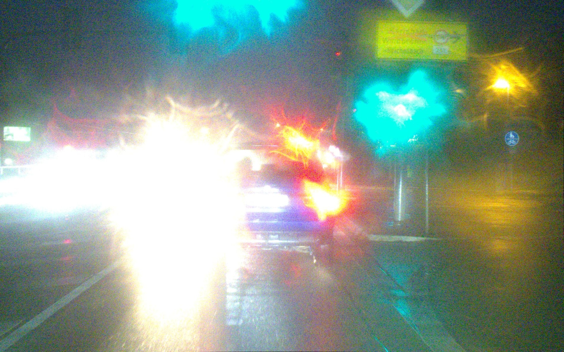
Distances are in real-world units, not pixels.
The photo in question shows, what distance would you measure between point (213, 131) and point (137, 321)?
3.87 metres

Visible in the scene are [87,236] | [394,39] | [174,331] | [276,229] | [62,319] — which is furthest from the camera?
[394,39]

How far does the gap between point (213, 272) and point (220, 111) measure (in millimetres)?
1992

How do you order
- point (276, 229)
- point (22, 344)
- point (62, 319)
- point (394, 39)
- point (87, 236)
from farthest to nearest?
1. point (394, 39)
2. point (87, 236)
3. point (276, 229)
4. point (62, 319)
5. point (22, 344)

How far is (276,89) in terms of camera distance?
40.8ft

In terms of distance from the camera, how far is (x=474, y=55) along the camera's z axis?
22726mm

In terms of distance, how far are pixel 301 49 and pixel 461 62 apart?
364cm

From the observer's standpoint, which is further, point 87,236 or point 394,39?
point 394,39

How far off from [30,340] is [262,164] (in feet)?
15.7

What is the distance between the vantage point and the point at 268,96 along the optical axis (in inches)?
492

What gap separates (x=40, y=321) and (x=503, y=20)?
1592cm

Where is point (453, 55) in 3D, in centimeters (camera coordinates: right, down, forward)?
(393, -263, 2276)

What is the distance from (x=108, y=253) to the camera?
15455 millimetres

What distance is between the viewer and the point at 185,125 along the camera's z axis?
490 inches

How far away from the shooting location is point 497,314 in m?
9.85

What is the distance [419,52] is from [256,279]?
1165 centimetres

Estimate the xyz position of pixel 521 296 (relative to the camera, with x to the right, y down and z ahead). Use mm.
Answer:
(2684, 1372, 11192)

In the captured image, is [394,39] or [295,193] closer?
[295,193]

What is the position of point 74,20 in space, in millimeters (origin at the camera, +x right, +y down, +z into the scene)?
(-7015, -5145, 34298)

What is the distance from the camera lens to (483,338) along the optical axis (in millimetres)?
8533

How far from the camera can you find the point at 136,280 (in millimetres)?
12360

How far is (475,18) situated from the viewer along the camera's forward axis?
22.7 meters

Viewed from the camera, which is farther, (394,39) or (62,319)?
(394,39)
